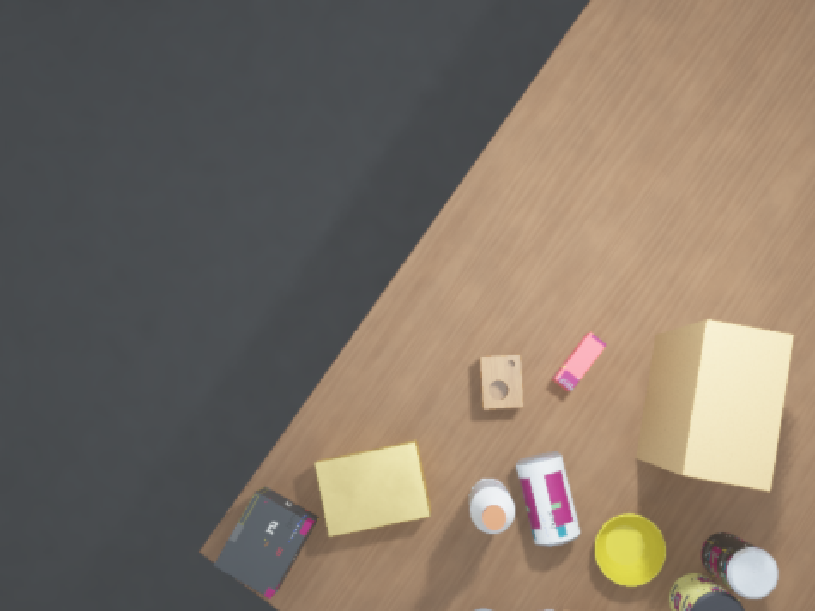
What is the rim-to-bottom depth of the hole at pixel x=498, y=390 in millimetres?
Around 24 millimeters
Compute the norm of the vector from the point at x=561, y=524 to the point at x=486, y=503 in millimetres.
Around 146 millimeters
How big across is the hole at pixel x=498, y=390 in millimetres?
Around 29 millimeters
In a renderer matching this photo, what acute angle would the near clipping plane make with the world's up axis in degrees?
Around 83 degrees
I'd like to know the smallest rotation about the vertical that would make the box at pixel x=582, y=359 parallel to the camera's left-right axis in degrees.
Around 52 degrees
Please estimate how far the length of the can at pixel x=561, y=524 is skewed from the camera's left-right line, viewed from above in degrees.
Around 77 degrees
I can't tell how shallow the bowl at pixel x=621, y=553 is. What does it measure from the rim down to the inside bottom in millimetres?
Around 37 millimeters
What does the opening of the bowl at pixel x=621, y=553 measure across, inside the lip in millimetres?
Around 96 millimeters
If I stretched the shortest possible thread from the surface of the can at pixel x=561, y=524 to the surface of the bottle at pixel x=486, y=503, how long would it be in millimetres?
Around 20 millimeters
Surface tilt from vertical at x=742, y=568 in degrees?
Around 89 degrees
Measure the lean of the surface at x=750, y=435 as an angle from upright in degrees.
Around 90 degrees
